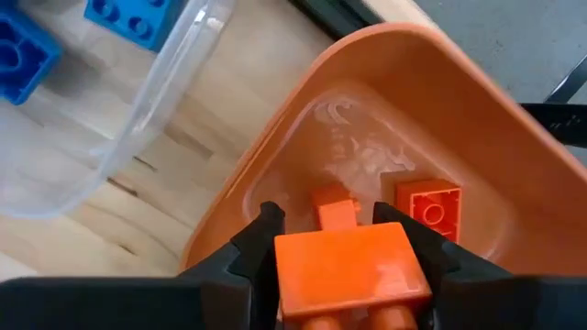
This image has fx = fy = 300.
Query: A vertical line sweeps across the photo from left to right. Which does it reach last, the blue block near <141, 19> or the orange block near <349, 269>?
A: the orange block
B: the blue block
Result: A
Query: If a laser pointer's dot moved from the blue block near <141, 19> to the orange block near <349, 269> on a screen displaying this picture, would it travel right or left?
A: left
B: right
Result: B
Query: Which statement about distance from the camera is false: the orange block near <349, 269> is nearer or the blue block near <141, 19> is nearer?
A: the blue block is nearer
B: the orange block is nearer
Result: A
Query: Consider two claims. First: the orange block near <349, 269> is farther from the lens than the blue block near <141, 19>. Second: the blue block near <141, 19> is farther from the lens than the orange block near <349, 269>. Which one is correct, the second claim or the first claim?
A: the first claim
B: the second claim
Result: B
